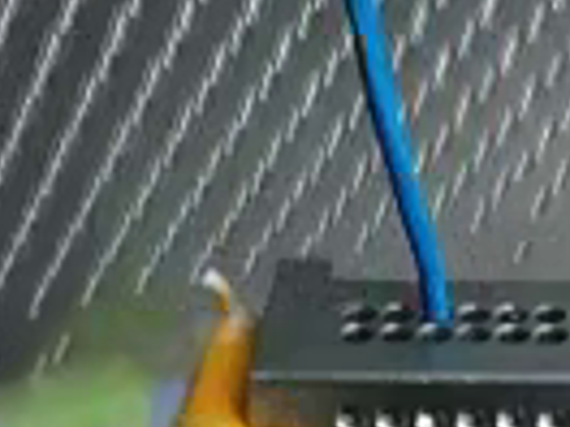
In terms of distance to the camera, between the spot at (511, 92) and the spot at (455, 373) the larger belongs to the spot at (511, 92).
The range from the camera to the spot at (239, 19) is 355 mm.
